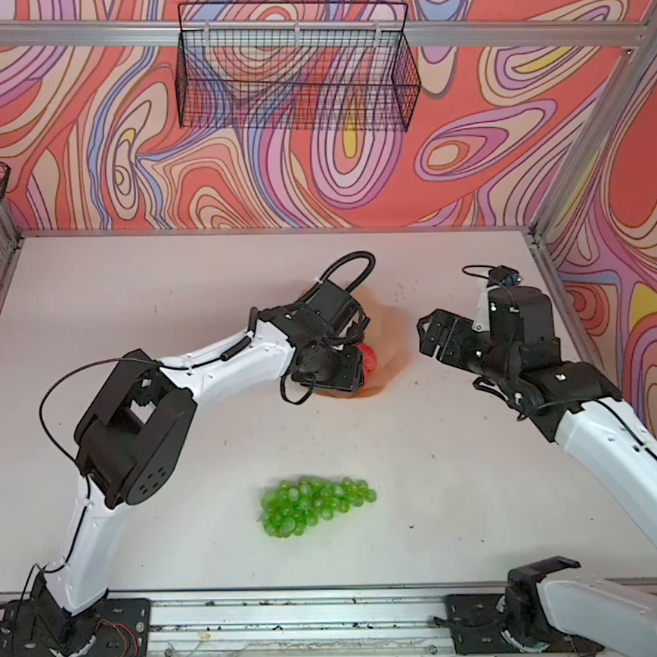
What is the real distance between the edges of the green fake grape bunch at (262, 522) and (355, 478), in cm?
15.7
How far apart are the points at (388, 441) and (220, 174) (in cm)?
62.8
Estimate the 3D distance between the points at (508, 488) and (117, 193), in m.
0.928
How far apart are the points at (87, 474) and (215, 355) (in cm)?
17.6
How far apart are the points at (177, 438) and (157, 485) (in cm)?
6.7
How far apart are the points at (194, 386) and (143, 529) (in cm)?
49.3
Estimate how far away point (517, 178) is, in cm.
118.6
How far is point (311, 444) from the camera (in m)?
0.924
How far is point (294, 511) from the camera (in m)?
0.807
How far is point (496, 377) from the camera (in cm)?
66.0
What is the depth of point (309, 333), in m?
0.688
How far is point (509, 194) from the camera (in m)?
1.232
